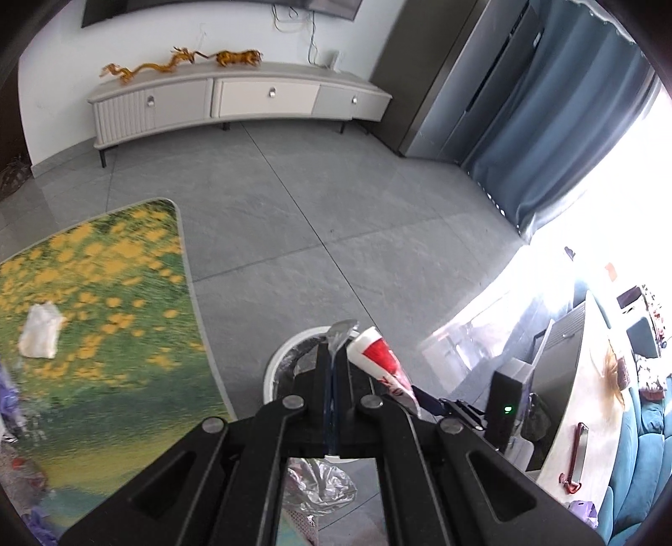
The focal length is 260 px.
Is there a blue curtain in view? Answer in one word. Yes
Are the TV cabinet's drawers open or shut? Shut
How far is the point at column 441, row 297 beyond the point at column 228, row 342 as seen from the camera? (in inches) 13.8 inches
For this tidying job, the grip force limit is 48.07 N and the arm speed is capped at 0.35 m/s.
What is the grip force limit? The grip force limit is 48.07 N.
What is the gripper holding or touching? A red and white paper cup
